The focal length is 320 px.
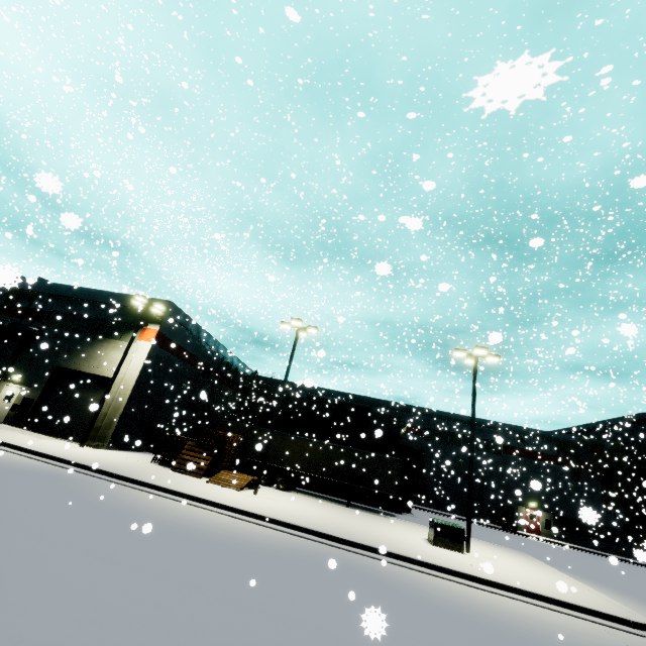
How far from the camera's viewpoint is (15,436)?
692 inches

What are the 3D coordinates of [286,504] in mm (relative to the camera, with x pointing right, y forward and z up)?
(-1882, 16500, -9255)

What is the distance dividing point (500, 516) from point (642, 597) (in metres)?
19.9

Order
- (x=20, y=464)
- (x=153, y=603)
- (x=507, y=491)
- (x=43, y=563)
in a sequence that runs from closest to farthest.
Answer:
(x=153, y=603)
(x=43, y=563)
(x=20, y=464)
(x=507, y=491)

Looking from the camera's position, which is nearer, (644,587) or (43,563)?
(43,563)

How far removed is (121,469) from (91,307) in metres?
16.2

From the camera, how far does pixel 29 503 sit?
8.72 meters

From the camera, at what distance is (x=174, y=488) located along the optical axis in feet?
44.8

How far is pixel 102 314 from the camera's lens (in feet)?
83.3

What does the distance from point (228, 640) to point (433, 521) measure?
13.3 metres

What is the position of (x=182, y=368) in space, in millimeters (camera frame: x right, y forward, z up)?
(-12165, 27906, -3968)

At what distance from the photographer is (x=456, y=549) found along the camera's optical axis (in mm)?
14625

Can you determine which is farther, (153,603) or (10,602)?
(153,603)

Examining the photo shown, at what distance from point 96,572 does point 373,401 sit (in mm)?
37473

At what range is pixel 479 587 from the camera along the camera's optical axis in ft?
34.9

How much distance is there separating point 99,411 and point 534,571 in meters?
24.6

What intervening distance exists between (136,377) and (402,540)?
19.4 meters

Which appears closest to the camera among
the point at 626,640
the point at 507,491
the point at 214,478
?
the point at 626,640

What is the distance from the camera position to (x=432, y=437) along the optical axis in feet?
128

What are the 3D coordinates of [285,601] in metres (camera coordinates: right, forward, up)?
(-0.77, 6.59, -5.67)

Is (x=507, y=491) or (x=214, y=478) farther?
(x=507, y=491)

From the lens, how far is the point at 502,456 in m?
37.3

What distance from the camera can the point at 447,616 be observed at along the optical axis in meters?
7.80
